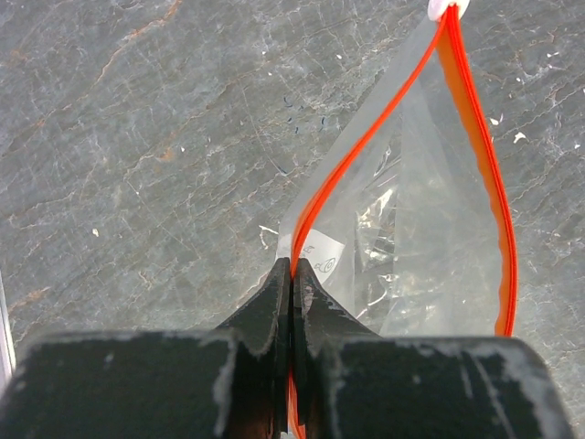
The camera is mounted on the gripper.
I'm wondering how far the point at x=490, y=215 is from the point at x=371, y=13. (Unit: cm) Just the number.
22.5
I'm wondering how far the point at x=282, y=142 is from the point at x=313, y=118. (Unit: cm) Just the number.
3.8
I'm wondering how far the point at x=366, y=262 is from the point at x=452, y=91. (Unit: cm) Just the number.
17.8
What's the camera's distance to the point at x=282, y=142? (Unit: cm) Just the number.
36.3
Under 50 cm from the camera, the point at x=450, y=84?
yes
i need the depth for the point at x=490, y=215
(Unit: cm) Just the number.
32.4
